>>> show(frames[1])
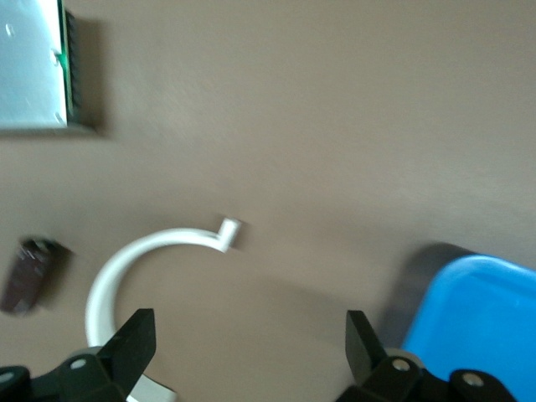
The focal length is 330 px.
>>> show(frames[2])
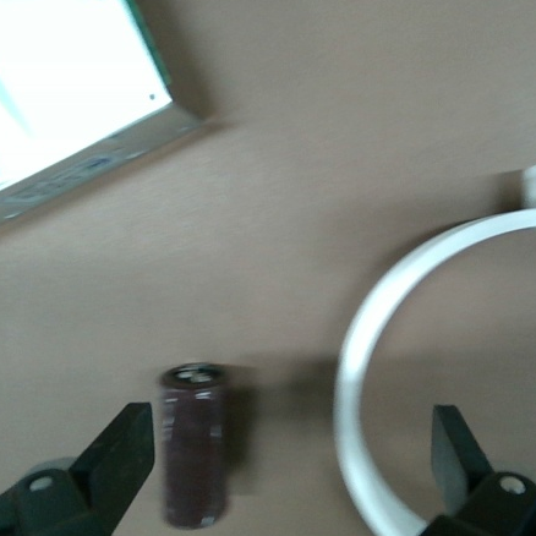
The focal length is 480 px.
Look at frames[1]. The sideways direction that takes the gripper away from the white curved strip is right.
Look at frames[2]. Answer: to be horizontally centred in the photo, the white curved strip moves left.
